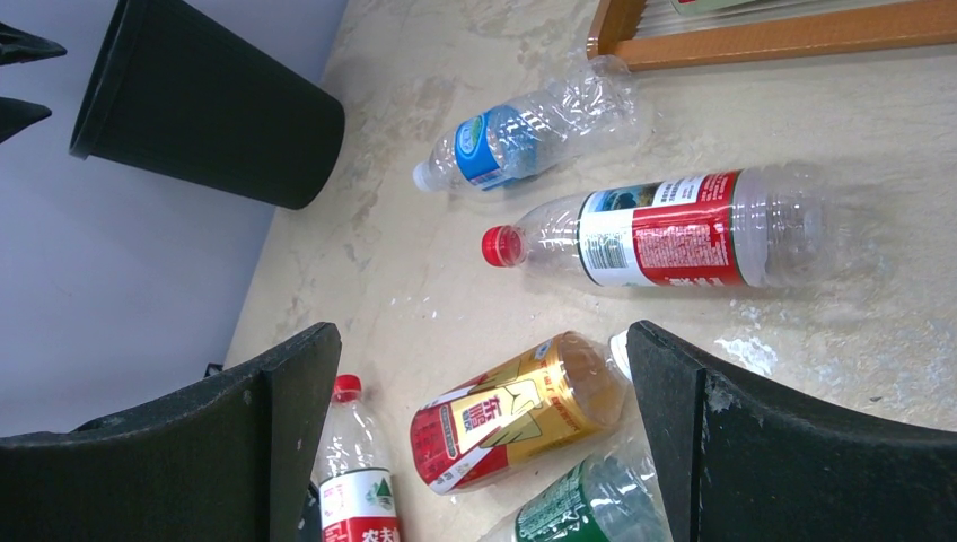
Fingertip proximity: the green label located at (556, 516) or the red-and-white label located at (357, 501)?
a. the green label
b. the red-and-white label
a
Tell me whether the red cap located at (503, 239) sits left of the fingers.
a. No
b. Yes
a
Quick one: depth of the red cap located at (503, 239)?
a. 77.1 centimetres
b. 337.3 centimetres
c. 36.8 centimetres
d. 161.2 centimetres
c
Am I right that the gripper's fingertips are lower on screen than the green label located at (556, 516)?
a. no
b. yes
a
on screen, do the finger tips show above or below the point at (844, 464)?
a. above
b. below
a
